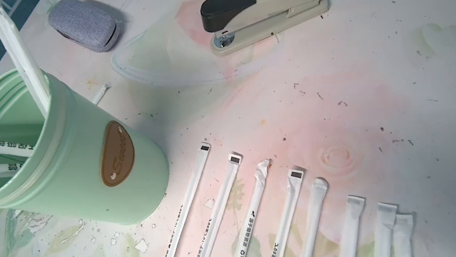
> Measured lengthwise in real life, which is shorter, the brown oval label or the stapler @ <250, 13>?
the brown oval label
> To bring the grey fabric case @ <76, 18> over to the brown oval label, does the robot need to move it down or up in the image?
down
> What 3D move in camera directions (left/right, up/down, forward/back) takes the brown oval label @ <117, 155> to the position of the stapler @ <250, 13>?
5.1 inches right, then 6.1 inches up, then 2.6 inches forward
